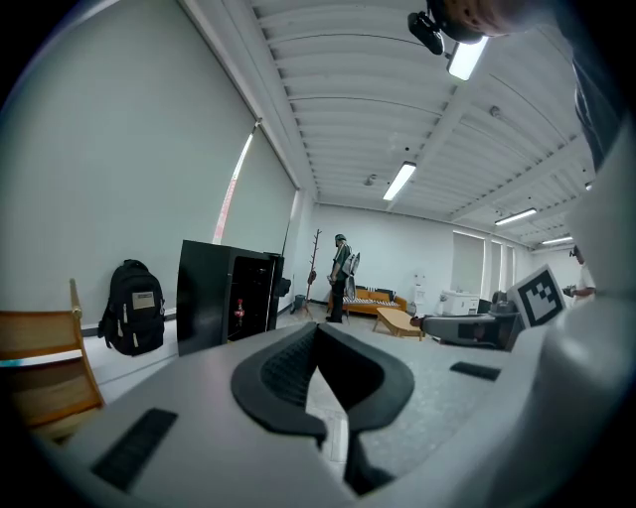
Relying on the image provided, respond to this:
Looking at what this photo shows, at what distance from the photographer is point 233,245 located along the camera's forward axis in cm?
148.6

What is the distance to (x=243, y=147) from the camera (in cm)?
131.4

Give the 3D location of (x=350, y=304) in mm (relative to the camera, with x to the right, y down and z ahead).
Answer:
(710, 1178, 3095)

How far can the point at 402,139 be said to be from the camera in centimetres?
167.1

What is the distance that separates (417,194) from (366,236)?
165.6 centimetres

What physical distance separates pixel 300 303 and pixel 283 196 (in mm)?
2137

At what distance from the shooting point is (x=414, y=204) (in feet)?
11.530

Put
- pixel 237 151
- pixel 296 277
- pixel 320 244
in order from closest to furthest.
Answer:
pixel 237 151
pixel 296 277
pixel 320 244

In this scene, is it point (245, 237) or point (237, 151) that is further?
point (245, 237)

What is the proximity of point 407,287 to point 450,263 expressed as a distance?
1571 millimetres

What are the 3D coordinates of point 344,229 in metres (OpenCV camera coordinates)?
(0.725, -0.549, 3.982)

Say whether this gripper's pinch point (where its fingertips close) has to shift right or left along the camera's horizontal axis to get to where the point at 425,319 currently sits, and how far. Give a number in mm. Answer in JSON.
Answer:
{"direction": "right", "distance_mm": 134}

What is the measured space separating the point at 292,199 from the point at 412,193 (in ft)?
9.027

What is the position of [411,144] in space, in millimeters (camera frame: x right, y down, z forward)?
(1377, -1546, 1702)

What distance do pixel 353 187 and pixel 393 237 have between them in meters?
1.732

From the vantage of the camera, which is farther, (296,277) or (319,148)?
(296,277)

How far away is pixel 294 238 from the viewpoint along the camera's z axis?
304.4cm

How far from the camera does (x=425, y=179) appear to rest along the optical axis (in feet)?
7.839

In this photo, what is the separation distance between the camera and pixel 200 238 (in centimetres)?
107.2

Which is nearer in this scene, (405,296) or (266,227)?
(266,227)

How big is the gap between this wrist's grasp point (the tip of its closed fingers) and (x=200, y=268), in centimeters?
69.9

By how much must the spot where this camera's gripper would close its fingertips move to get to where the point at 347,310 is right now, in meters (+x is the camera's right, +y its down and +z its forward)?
(0.629, 1.237, 2.930)

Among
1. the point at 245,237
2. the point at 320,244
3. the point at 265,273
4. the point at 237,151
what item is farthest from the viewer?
the point at 320,244

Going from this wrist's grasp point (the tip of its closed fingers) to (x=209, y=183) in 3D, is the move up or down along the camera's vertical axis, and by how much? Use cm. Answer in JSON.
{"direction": "up", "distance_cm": 61.8}

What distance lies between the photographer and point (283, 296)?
100.84 inches

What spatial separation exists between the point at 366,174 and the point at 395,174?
0.563 m

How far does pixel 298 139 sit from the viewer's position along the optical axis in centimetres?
198.2
